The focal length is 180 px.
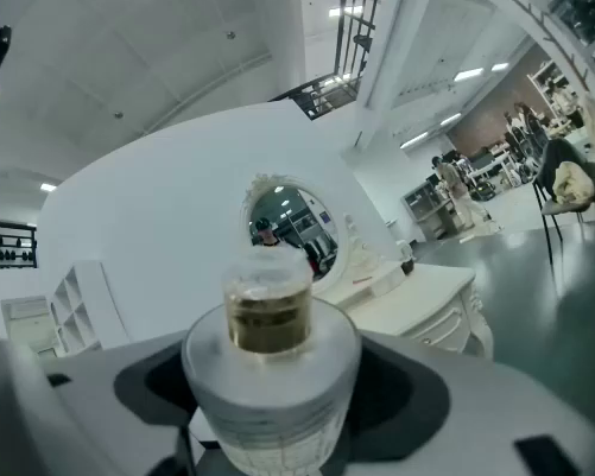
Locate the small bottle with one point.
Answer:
(267, 380)

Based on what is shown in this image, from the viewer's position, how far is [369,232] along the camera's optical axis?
97.2 cm

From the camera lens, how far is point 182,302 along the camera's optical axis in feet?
3.100

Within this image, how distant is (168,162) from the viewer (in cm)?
103.4

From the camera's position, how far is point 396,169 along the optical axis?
3.906 meters

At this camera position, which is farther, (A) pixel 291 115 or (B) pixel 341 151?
(B) pixel 341 151

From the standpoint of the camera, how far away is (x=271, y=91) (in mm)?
4026

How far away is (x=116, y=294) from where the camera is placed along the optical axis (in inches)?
38.11

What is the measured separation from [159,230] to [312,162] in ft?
3.550

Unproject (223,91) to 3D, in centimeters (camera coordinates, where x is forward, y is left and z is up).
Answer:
(373.6, 182.0, 392.3)

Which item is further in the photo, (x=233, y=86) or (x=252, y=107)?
(x=233, y=86)

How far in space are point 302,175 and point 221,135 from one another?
2.039 feet

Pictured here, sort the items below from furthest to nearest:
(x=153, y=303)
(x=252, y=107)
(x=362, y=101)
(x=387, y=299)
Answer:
(x=362, y=101) → (x=252, y=107) → (x=153, y=303) → (x=387, y=299)

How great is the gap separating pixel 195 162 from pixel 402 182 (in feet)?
14.008

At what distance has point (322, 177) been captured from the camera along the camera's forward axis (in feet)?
3.259

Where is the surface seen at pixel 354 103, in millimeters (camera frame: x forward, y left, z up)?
(2802, -1095, 2403)

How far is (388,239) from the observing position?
979 millimetres

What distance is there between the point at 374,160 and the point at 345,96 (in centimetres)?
158.9
